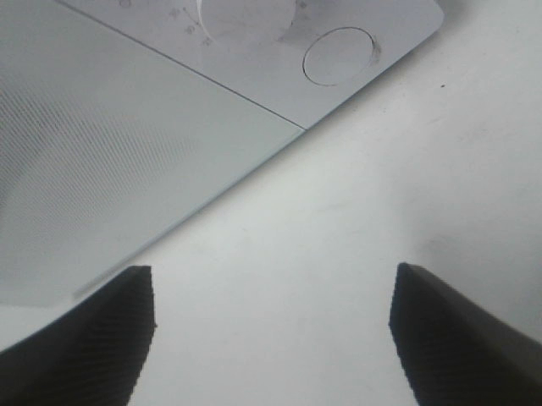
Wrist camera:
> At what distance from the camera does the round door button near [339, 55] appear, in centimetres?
21.4
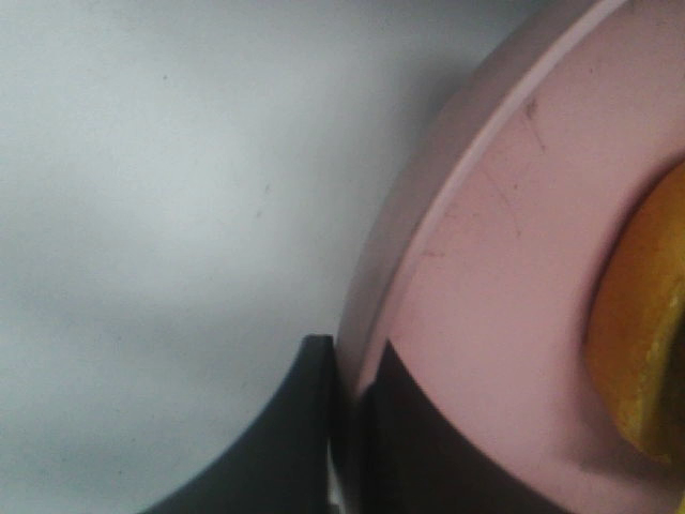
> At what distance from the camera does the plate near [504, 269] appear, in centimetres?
11.5
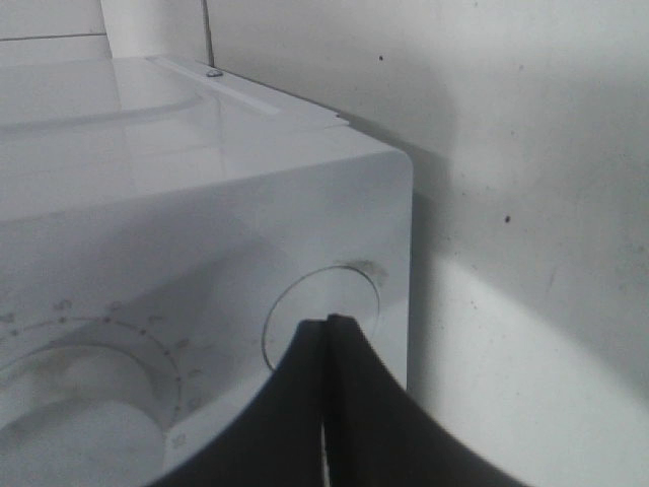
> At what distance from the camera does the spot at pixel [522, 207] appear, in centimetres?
12.2
